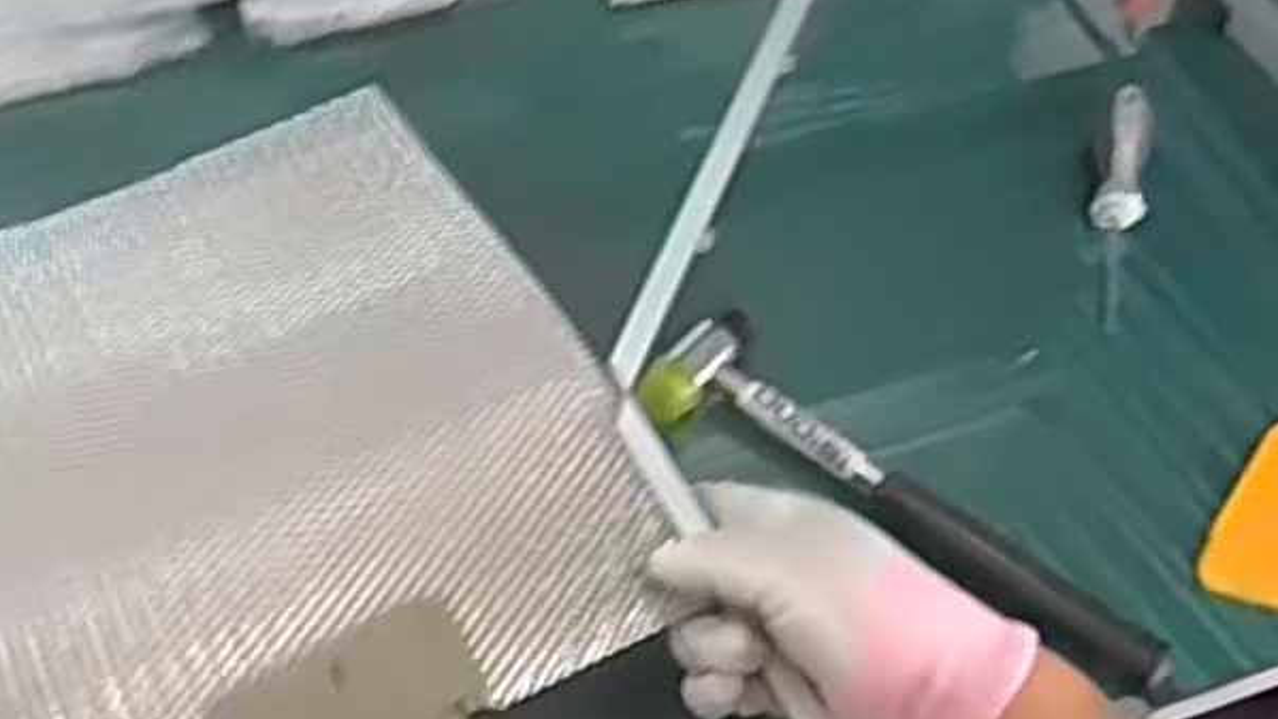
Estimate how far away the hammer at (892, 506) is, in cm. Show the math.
Edges: (656, 358), (1171, 654)
Physical size across the line of sight ~ 25.2 cm
Size in pixels = sqrt((1171 - 656)**2 + (654 - 358)**2) = 594 px
Focal length ~ 1490 px
Depth = focal length * physical size / size in pixels = 1490 * 25.2 / 594 = 63.2 cm
